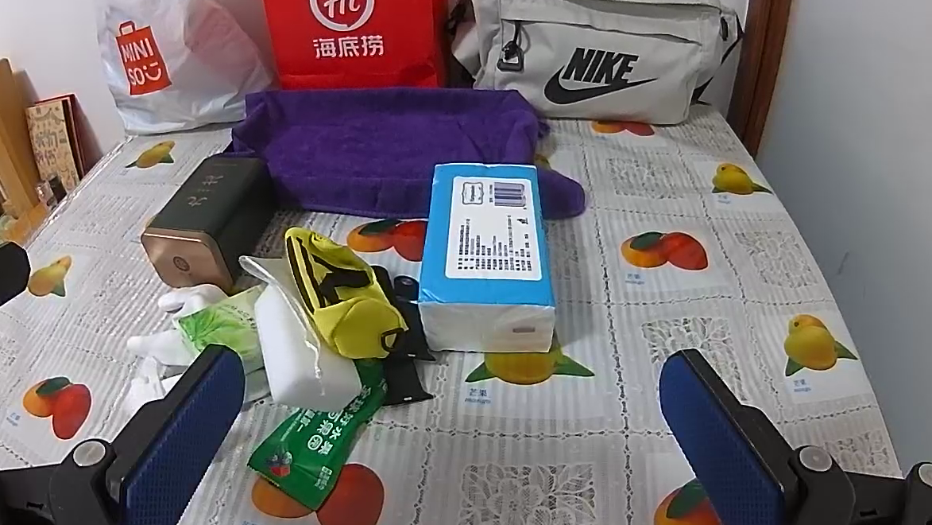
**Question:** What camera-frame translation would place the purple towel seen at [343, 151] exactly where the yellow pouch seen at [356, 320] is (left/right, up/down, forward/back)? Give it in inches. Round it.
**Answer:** 3 inches right, then 5 inches down, then 11 inches back

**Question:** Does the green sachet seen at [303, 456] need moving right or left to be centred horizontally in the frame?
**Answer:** right

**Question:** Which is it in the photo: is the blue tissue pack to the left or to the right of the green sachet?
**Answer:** right

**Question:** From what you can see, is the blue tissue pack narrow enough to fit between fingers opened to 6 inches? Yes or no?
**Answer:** yes

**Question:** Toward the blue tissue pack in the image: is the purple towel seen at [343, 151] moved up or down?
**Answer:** down

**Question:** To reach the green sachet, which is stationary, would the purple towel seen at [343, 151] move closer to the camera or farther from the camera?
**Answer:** closer

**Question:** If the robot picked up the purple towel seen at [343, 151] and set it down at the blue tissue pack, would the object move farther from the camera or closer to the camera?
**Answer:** closer

